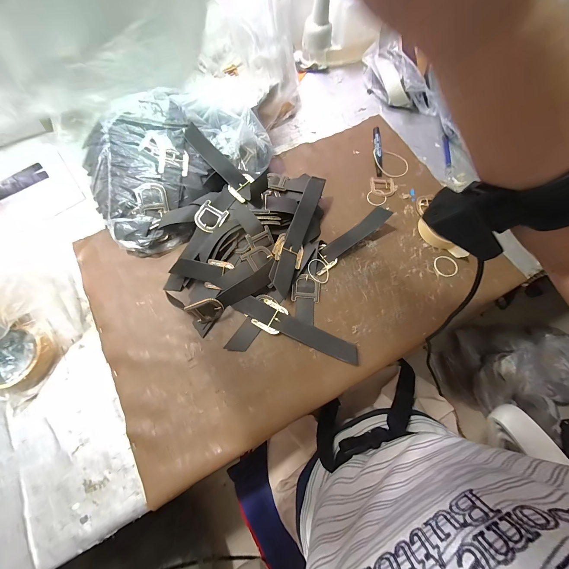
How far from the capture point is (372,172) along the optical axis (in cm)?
52.5

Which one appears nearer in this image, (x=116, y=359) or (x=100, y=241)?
(x=116, y=359)

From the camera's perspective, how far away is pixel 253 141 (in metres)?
0.47

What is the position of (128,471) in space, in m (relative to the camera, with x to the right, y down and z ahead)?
(-0.214, 0.256, 0.339)

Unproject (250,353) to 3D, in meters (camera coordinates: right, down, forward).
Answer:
(-0.054, 0.109, 0.395)

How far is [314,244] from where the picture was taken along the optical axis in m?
0.45

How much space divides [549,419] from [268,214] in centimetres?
114.7

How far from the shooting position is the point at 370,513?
0.900ft

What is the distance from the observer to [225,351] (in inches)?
15.55

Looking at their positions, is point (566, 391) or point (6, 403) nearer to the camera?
point (6, 403)

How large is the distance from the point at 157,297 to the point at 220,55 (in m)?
0.58

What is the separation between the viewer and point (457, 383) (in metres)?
0.99

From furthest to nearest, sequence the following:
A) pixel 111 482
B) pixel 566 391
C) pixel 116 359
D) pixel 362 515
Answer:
pixel 566 391, pixel 116 359, pixel 111 482, pixel 362 515

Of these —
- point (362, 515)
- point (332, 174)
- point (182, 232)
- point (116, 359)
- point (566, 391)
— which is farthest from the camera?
point (566, 391)

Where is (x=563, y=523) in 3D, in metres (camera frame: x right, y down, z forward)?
(0.183, 0.157, 0.163)

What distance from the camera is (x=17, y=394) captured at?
14.53 inches

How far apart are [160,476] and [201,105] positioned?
2.041 ft

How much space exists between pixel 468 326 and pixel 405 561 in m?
1.07

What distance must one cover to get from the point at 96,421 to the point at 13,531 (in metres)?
0.14

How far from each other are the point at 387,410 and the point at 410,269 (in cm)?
25.7

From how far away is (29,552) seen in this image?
0.31m

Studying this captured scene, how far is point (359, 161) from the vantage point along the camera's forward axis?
0.54m

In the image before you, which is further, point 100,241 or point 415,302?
point 100,241
